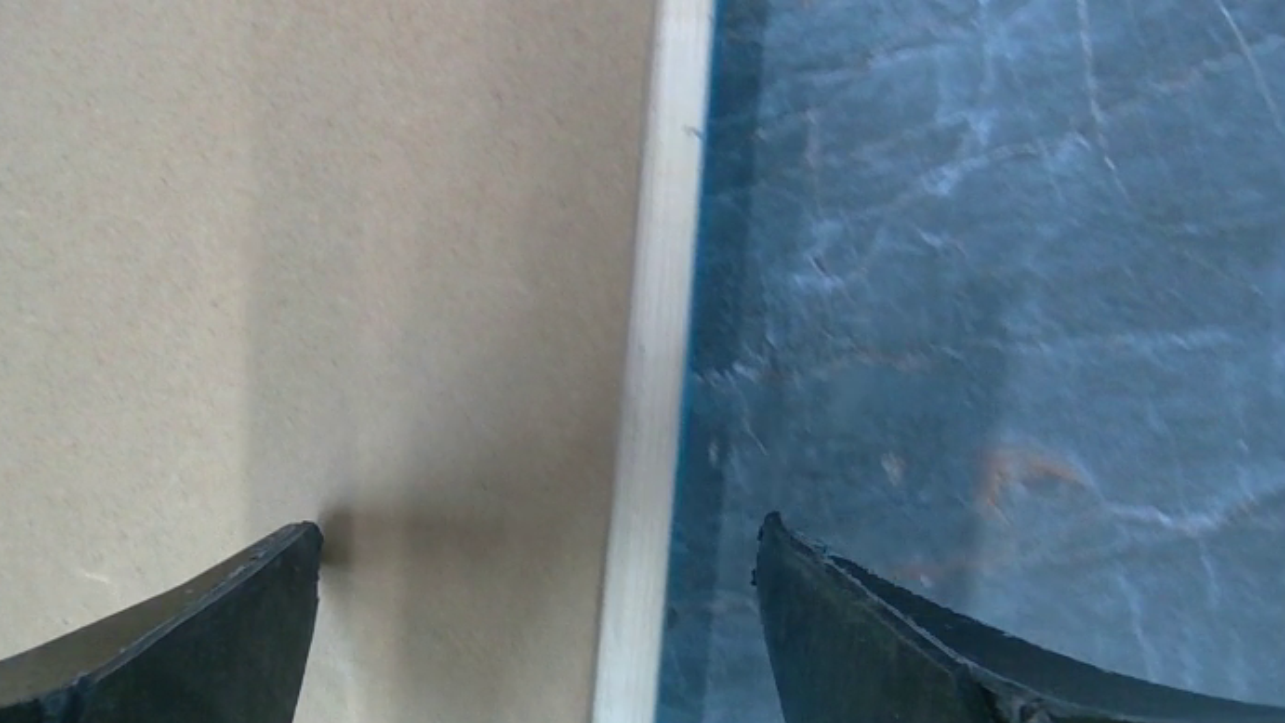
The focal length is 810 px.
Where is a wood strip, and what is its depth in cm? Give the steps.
Pixel: (666, 88)
Opposite edges: (617, 442), (678, 448)
Apparent size = √((678 - 617)² + (448 - 442)²) = 61 px
True size ≈ 1.2 cm
Distance from the camera = focal length × true size / apparent size = 810 × 1.2 / 61 = 15.9 cm
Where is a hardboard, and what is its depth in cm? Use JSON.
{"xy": [196, 249], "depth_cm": 16.2}
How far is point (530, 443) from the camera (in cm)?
15.4
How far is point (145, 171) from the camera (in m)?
0.162
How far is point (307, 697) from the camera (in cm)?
16.8
